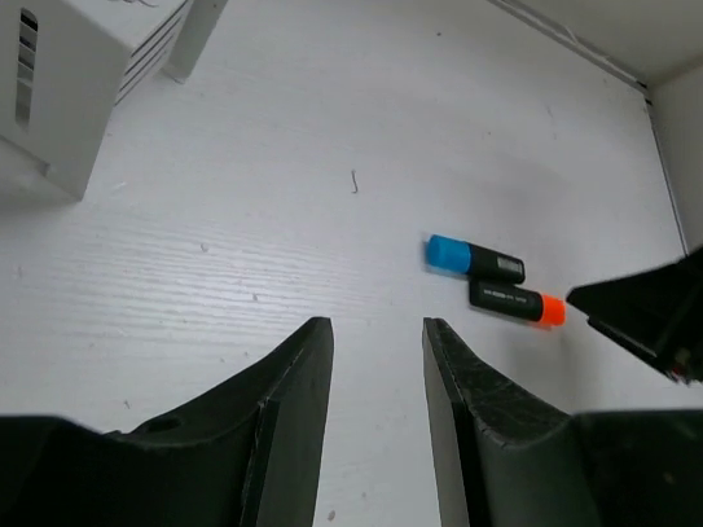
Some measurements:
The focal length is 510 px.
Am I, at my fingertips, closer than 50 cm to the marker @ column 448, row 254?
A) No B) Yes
B
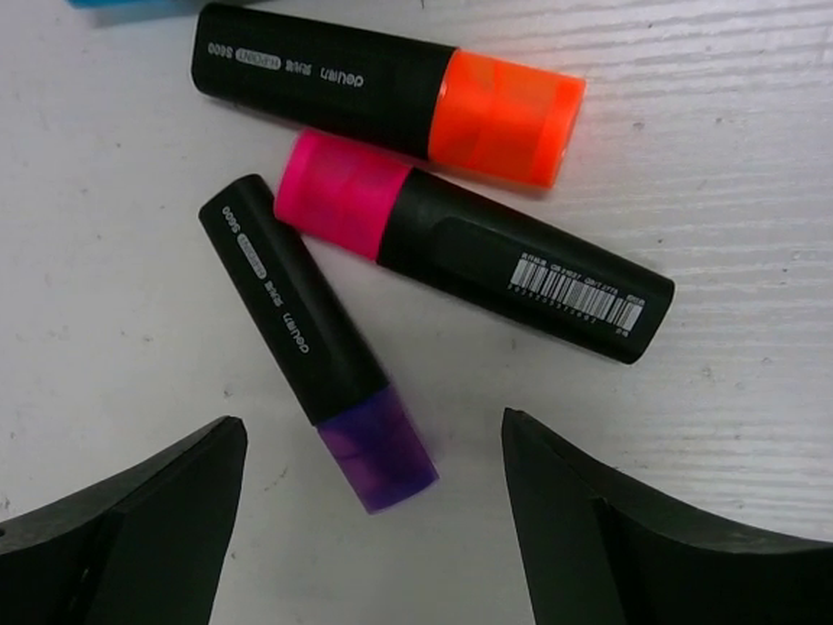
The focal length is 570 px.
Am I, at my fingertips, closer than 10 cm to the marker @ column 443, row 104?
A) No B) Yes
B
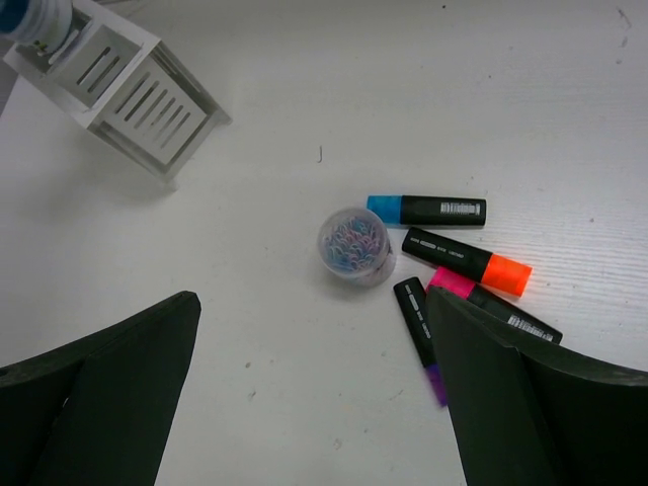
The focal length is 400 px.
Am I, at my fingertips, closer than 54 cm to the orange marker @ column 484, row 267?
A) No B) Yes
B
